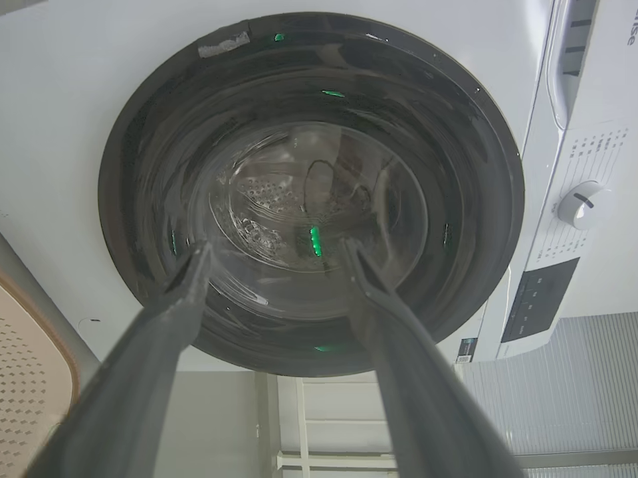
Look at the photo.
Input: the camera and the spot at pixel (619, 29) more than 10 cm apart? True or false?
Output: True.
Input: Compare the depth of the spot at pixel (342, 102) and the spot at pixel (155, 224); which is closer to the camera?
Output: The spot at pixel (342, 102).
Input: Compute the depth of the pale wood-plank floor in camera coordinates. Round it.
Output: There isn't a pale wood-plank floor in this view.
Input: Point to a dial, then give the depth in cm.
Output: (583, 204), 43 cm
